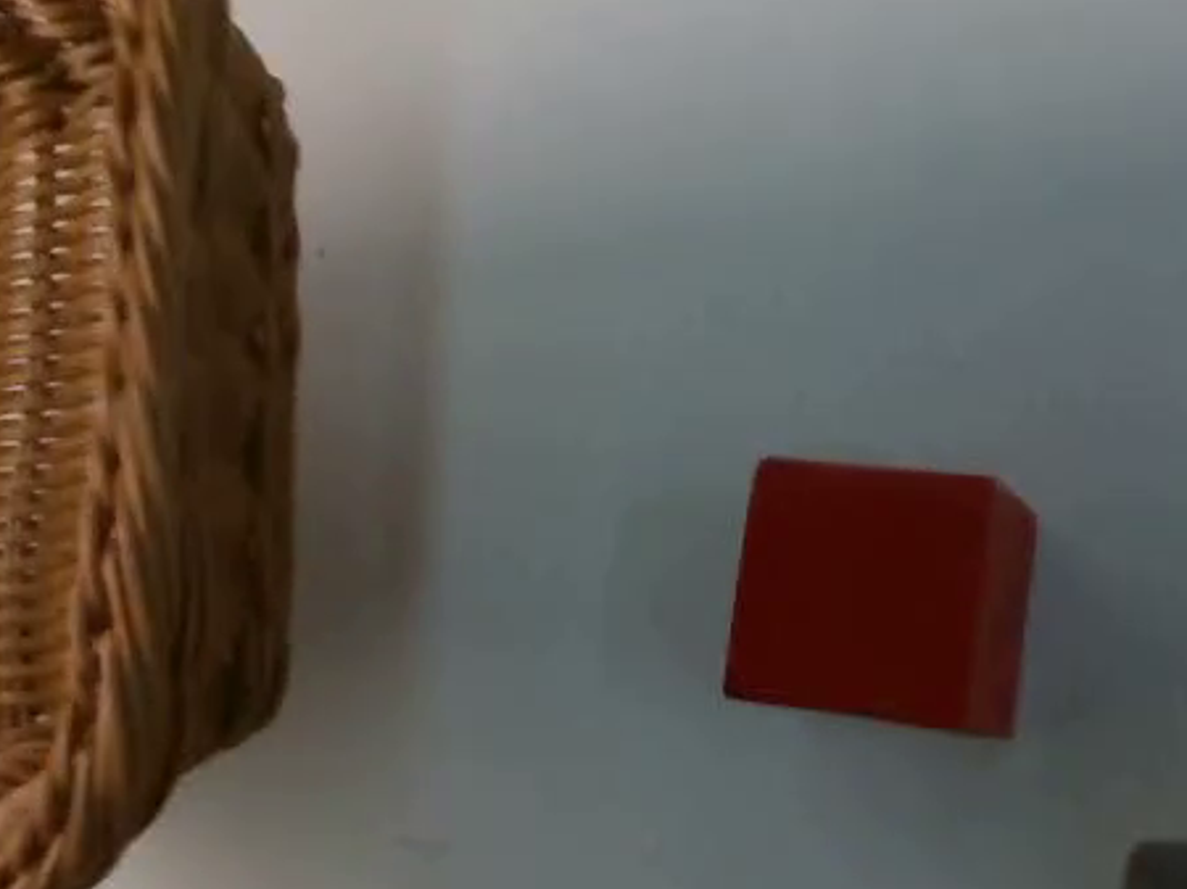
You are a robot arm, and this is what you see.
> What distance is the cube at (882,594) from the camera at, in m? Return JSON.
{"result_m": 0.322}
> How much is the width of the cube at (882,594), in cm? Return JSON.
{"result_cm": 6.3}
